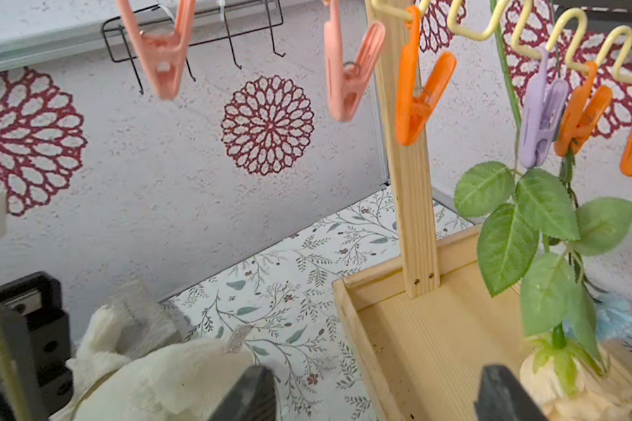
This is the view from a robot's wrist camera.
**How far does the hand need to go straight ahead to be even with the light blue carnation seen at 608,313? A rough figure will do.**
6 in

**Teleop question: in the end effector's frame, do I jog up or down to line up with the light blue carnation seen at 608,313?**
down

